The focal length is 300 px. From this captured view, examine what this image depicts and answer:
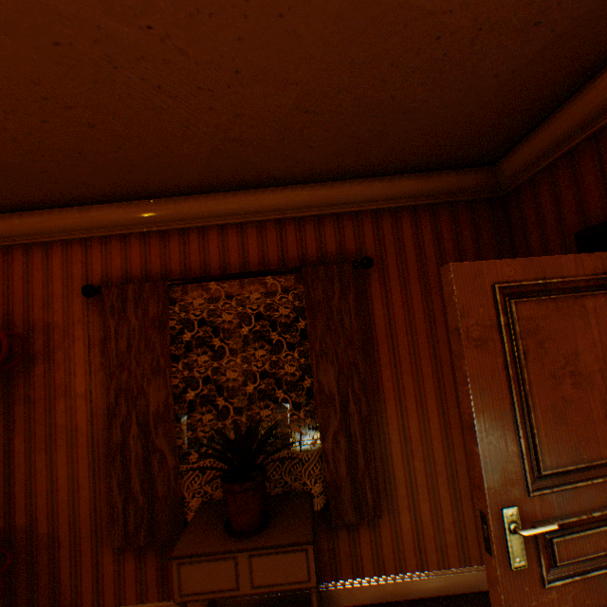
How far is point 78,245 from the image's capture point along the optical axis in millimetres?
2506

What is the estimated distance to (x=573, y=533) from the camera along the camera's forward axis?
4.30ft

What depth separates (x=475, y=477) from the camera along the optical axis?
1328mm

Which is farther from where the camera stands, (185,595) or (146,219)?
(146,219)

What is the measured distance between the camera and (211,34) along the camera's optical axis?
1192 mm

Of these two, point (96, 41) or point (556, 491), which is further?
point (556, 491)

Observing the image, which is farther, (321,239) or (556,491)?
(321,239)

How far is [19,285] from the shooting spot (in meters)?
2.47

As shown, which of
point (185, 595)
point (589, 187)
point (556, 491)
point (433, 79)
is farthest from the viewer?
point (589, 187)

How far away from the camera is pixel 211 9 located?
1.10 m

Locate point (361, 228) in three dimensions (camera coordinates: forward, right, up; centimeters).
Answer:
(252, 48, 63)

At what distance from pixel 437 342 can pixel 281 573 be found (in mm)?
1838

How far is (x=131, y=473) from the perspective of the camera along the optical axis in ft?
7.25

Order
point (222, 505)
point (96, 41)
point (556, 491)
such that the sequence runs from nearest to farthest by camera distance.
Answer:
point (96, 41)
point (556, 491)
point (222, 505)

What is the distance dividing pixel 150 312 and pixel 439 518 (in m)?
2.70

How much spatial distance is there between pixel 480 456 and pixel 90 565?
2848 millimetres

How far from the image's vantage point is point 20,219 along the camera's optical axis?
7.93 ft

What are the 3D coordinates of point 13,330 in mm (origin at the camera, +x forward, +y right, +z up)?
(2434, -2323, -217)

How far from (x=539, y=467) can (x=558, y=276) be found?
871 millimetres

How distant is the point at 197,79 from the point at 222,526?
2.46 m

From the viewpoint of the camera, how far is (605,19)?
1.30 metres

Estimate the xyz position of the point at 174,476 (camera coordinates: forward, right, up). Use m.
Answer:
(2.21, -0.94, -1.26)

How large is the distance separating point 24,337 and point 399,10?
3.00m
